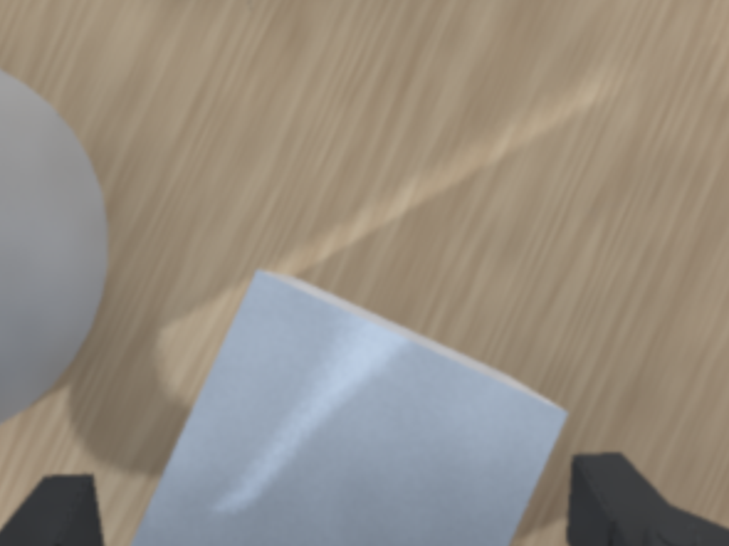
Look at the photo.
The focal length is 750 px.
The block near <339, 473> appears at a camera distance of 95mm.
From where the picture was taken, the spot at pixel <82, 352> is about 138mm away.
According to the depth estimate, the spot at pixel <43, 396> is 138mm from the camera.
